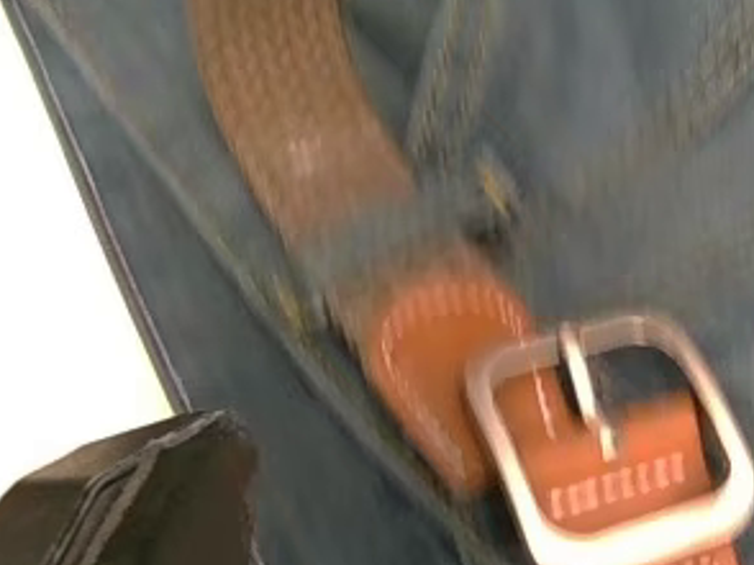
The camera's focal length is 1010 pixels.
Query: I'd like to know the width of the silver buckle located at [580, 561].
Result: Around 4 cm across.
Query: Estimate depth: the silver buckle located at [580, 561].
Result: I'd say 16 cm.
